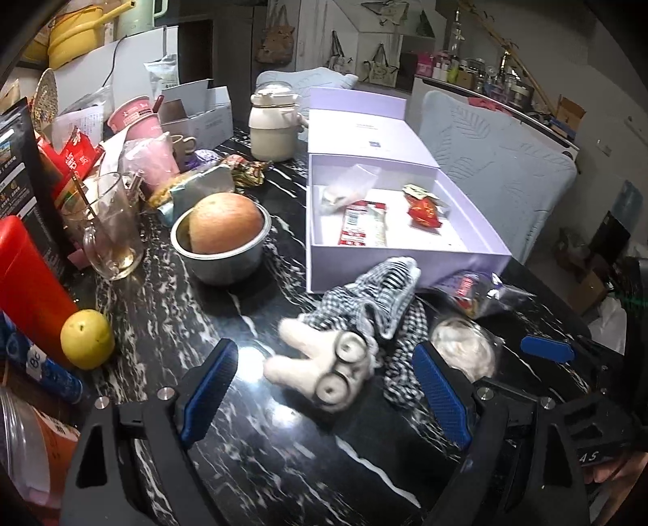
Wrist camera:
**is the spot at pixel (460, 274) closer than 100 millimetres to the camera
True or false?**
False

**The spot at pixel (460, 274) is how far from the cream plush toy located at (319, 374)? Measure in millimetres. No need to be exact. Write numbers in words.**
One hundred seventy-two millimetres

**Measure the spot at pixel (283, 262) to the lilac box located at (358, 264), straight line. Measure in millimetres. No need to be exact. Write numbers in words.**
Ninety millimetres

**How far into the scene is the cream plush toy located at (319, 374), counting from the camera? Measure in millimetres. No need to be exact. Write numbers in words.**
One hundred thirty-two millimetres

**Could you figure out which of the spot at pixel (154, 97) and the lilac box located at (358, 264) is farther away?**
The spot at pixel (154, 97)

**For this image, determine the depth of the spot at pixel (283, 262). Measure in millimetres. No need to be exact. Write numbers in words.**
Two hundred sixty-seven millimetres

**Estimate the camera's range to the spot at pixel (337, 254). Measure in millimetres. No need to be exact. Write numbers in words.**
Two hundred six millimetres

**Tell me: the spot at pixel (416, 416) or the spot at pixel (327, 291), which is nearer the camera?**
The spot at pixel (416, 416)

